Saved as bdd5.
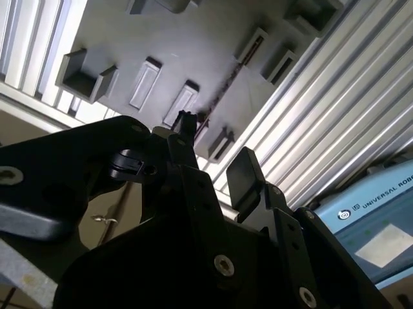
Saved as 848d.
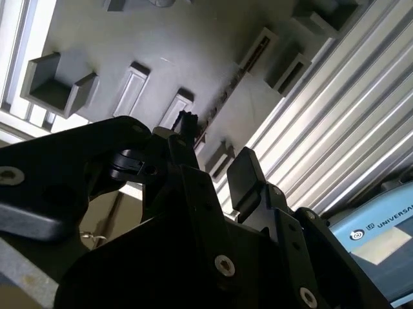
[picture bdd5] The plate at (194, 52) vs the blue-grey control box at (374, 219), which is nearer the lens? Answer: plate
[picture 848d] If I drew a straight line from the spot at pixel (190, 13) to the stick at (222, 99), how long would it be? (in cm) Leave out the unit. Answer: 7.7
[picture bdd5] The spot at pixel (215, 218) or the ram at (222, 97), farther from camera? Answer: ram at (222, 97)
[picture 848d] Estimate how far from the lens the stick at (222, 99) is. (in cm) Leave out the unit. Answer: 23.8
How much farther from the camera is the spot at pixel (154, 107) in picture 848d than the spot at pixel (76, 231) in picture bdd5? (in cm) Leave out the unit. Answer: 17.9
